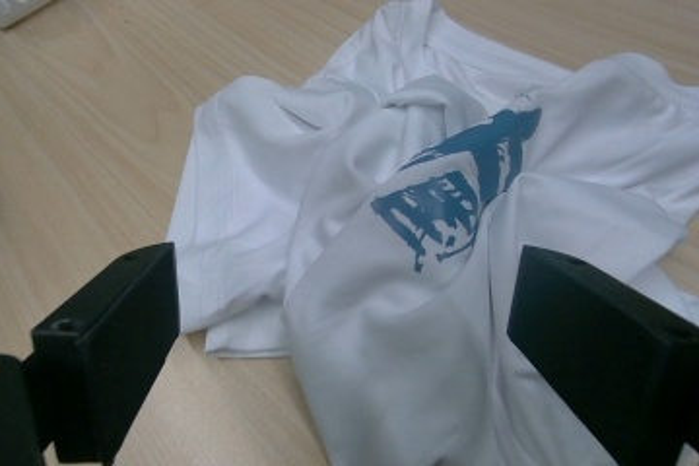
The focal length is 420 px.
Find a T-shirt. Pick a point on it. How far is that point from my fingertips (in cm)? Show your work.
Where the fingertips would meet: pixel (335, 257), depth ≈ 11.2 cm
T-shirt: pixel (379, 179), depth ≈ 13.7 cm
Ahead = object depth − fingertip depth = 13.7 − 11.2 = 2.5 cm
Right of the fingertips ≈ 1.6 cm
Down from the fingertips ≈ -2.4 cm
Straight-line distance = √(ahead² + right² + down²) = √(2.5² + 1.6² + (-2.4)²) = 3.8 cm
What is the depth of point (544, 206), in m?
0.13
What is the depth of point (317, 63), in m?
0.23
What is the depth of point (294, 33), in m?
0.24
